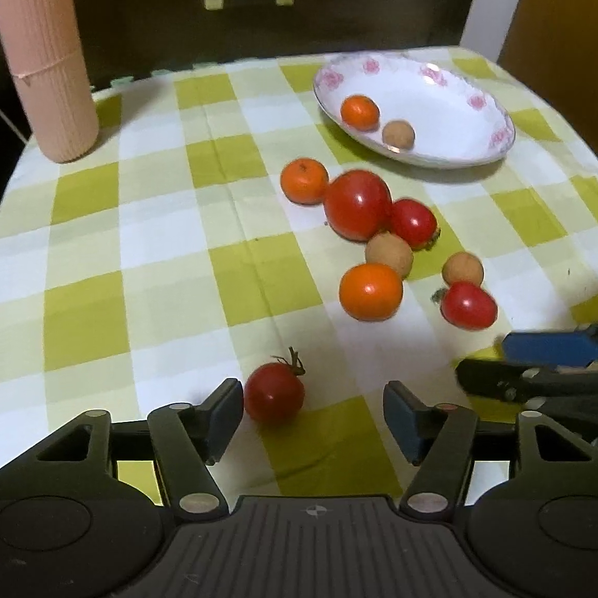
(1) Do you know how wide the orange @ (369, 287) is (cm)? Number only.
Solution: 3.4
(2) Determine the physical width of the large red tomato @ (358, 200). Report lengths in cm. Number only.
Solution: 4.1
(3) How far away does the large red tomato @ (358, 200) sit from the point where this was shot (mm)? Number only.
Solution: 221
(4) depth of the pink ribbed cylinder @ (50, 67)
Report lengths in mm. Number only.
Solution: 185
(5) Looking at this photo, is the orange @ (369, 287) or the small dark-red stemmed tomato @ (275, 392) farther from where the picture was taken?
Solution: orange
